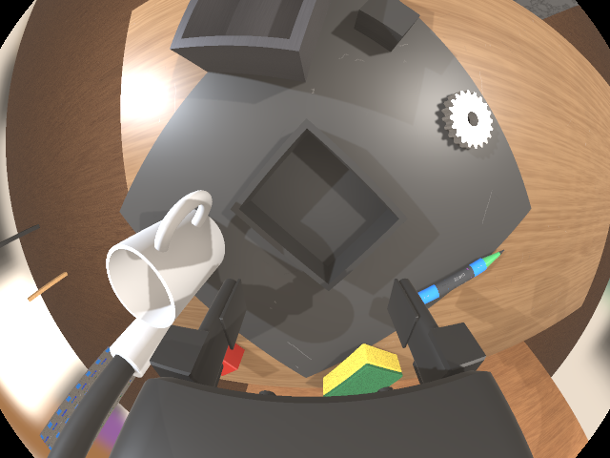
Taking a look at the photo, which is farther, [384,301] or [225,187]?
[384,301]

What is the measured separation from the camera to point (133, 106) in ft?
0.503

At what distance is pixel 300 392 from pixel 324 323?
0.409 metres

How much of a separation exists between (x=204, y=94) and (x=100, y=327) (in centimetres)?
254.4

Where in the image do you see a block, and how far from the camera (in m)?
(385,21), 0.098 m

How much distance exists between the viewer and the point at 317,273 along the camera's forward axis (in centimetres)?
16.4

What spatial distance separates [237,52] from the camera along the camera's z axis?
0.099 meters

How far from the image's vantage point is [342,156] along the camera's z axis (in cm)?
13.2

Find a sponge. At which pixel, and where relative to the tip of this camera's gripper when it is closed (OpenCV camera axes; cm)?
(363, 372), offset (5.4, 11.2, 7.1)

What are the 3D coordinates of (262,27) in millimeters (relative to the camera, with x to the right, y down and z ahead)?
(-35, -166, 125)

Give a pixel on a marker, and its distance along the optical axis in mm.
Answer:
(457, 279), 176 mm

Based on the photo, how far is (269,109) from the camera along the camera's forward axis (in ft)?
0.501

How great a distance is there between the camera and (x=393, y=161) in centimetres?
15.9

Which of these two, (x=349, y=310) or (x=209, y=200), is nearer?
(x=209, y=200)

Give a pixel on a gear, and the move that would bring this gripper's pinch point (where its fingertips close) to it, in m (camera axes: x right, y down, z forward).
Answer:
[460, 123], offset (0.117, -0.123, 0.010)

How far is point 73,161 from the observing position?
0.832 meters

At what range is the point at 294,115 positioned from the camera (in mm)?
154

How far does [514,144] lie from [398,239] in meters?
0.166

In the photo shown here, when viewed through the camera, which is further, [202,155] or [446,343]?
[202,155]

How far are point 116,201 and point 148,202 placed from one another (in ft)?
3.739

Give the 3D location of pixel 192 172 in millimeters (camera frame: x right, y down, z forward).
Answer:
(-100, -50, 173)

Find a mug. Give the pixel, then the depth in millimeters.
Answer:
(170, 263), 117 millimeters
